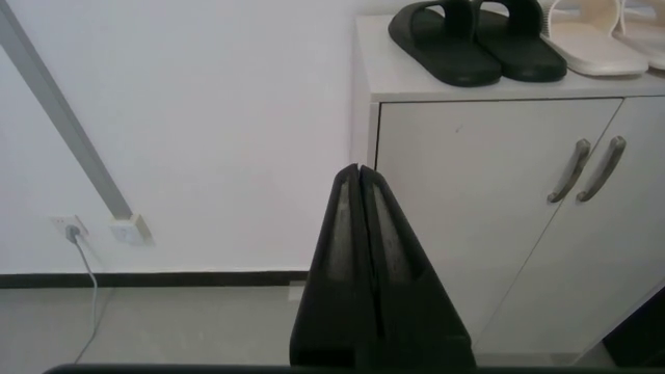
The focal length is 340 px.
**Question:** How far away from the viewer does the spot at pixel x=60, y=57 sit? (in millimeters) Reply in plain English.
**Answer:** The z-distance from the camera to the spot at pixel x=60, y=57 is 597 mm.

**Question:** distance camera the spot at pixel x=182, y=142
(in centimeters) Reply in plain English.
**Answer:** The spot at pixel x=182, y=142 is at a depth of 71 cm.

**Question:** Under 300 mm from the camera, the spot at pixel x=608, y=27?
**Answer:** Nope

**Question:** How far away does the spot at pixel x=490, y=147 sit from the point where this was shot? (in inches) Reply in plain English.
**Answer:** The z-distance from the camera to the spot at pixel x=490, y=147 is 15 in.

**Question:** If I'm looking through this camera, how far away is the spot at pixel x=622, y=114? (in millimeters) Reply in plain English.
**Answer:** The estimated depth of the spot at pixel x=622, y=114 from the camera is 358 mm.

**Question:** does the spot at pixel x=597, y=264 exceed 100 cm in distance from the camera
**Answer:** Nope

